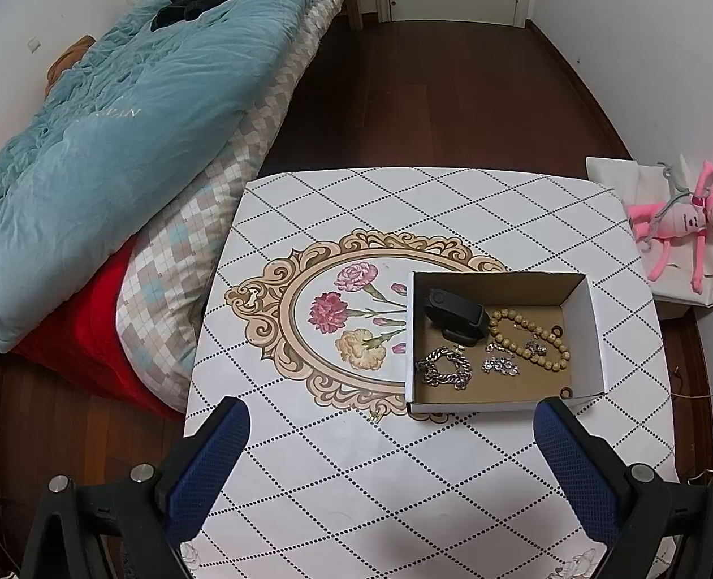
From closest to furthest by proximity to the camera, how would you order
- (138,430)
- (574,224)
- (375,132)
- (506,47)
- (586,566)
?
(586,566), (574,224), (138,430), (375,132), (506,47)

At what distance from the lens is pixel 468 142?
3.571 ft

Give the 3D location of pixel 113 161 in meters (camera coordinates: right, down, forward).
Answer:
(-0.333, -0.172, 0.362)

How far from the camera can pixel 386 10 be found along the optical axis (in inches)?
64.01

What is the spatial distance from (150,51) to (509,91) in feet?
4.655

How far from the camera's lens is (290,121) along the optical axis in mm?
1265

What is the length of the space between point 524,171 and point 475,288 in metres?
0.899

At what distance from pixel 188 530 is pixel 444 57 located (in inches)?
73.50

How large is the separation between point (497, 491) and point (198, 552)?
1.091 feet

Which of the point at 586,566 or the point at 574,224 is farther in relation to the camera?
the point at 574,224

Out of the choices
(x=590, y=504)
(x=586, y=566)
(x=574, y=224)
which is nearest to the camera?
(x=590, y=504)

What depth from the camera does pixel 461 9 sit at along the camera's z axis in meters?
1.558

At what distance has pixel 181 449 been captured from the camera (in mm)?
80

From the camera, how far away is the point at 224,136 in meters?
0.509

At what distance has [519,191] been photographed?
0.423 m

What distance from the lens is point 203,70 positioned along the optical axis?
45.2 cm

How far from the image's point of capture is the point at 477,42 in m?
1.482

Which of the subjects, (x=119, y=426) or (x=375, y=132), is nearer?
(x=119, y=426)

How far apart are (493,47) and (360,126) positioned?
40.73 inches

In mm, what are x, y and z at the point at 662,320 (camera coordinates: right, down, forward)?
(859, 82, 695)

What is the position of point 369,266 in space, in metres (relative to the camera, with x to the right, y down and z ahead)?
(0.015, -0.027, 0.402)

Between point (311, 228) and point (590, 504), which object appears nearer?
point (590, 504)

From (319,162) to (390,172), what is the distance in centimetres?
73.5
